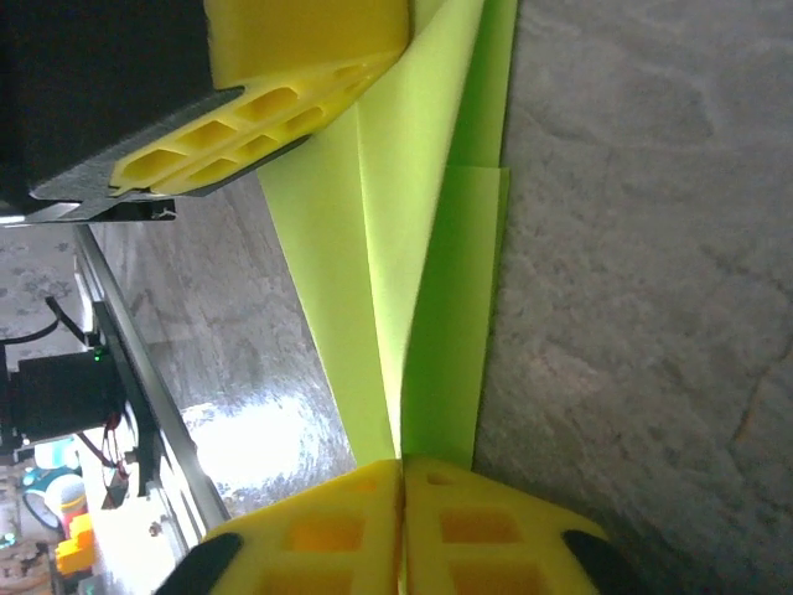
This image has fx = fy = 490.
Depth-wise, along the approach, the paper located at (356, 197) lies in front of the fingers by four centimetres.
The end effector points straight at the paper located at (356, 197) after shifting one centimetre left and five centimetres up.
